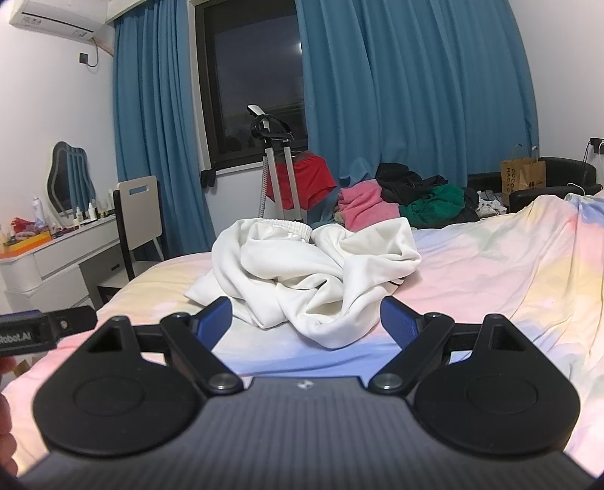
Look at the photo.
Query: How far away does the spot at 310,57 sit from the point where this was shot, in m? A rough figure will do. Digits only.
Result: 1.46
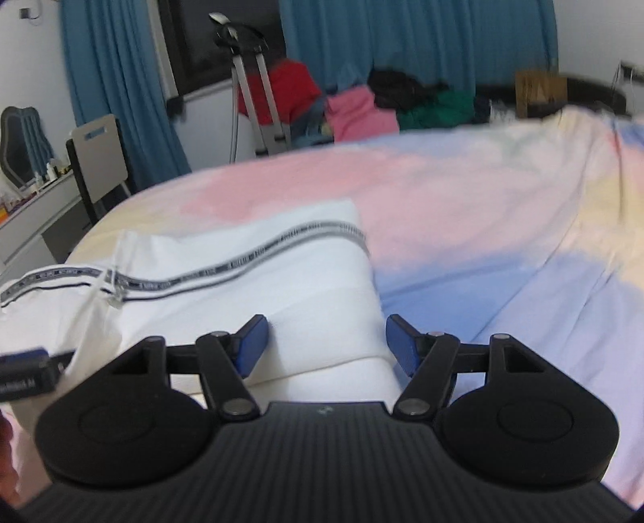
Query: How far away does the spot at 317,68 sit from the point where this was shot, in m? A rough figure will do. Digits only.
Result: 1.32
